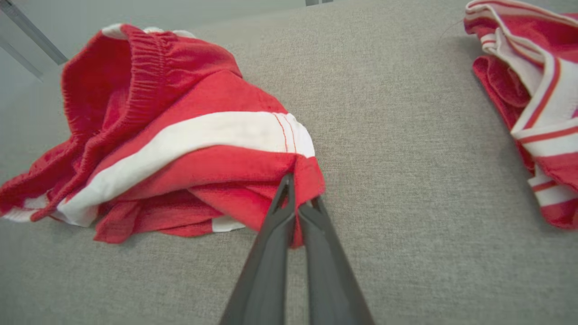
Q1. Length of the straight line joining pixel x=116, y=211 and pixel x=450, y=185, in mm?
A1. It comes to 222 mm.

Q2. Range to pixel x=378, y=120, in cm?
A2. That's 17.4 cm.

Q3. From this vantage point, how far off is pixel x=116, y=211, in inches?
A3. I'd estimate 5.9 in.

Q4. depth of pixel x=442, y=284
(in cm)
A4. Estimated at 11.6 cm.

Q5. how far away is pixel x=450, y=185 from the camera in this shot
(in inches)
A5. 5.4 in from the camera.

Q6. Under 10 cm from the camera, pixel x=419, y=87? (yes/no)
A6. No.

